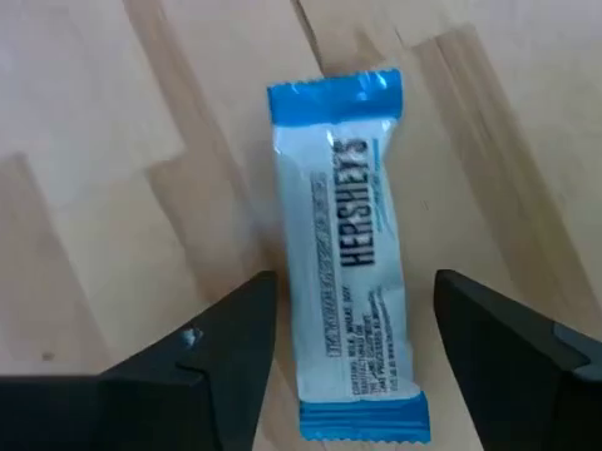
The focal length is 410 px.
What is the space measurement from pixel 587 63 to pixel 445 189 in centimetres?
5.3

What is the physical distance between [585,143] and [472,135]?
0.03m

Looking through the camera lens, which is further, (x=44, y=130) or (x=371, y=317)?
(x=44, y=130)

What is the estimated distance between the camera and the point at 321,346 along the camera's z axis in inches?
3.98

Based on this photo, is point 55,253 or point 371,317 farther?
point 55,253

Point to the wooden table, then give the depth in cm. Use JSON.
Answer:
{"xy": [42, 226], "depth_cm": 12.3}

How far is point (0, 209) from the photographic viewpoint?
0.12 meters

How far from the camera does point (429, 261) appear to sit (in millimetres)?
111

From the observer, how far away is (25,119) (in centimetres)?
12.3

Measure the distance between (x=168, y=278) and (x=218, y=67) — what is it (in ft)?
0.20

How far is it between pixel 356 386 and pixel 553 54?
10.5cm

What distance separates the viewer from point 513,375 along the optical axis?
0.07 meters

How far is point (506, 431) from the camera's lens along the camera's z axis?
0.07 m

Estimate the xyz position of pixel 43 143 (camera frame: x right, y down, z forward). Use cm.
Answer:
(-7.5, -2.4, 12.3)

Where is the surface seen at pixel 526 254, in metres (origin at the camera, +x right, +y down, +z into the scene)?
(0.062, 0.008, 0.109)

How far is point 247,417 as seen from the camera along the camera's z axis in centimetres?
7.9

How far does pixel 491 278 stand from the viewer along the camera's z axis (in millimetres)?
110
